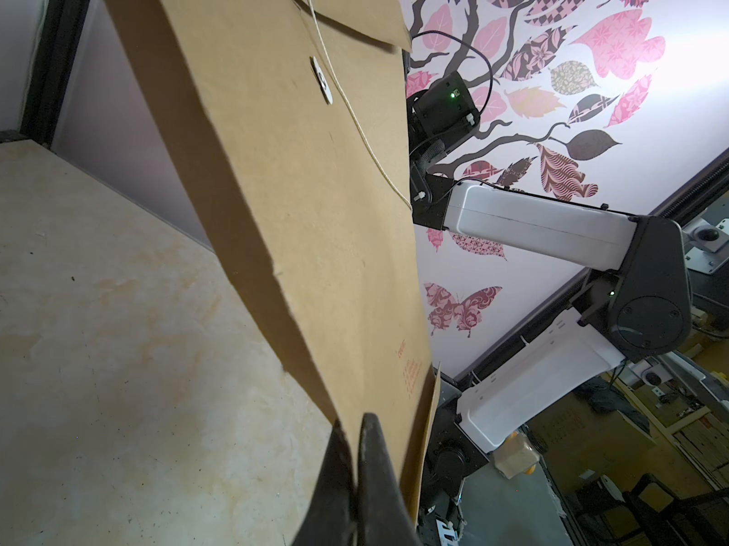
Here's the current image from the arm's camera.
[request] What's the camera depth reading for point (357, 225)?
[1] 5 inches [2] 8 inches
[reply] 1
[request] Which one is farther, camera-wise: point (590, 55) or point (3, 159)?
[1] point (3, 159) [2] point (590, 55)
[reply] 2
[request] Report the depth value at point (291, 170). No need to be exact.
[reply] 3 inches
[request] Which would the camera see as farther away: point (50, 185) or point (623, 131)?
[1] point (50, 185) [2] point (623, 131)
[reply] 2
